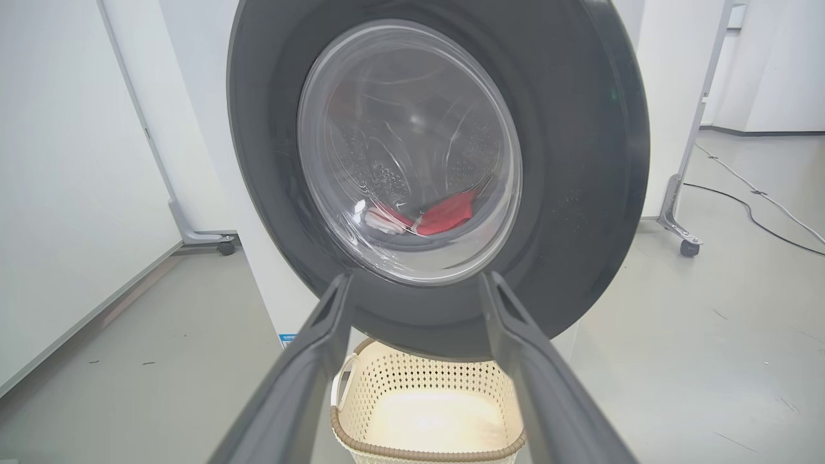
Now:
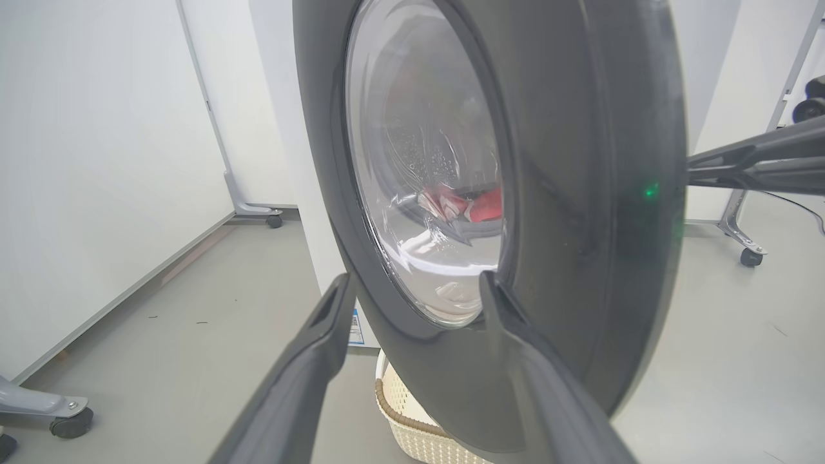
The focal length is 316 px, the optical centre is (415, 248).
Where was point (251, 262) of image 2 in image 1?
[202, 294]
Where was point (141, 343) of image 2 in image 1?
[80, 393]
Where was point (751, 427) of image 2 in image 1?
[701, 411]
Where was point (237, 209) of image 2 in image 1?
[185, 238]
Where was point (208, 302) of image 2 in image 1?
[155, 341]
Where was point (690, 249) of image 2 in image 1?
[635, 243]
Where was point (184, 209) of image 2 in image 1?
[125, 242]
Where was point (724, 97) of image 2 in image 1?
[649, 103]
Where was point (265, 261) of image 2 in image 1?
[217, 292]
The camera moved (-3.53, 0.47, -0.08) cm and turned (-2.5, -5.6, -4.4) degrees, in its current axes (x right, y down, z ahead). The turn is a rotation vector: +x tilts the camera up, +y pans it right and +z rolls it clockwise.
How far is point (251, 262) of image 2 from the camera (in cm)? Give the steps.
Same point in image 1: (202, 294)
Lens distortion: small
Without the rotation = (202, 294) rotated by (2.5, 5.6, 4.4) degrees = (243, 263)
Disparity in x = 243 - 251 = -8 px, too small to triangulate
Depth ~ 110.4 cm
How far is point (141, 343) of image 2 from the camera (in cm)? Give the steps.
Same point in image 1: (80, 393)
Lens distortion: too large to triangulate
Depth ~ 77.9 cm
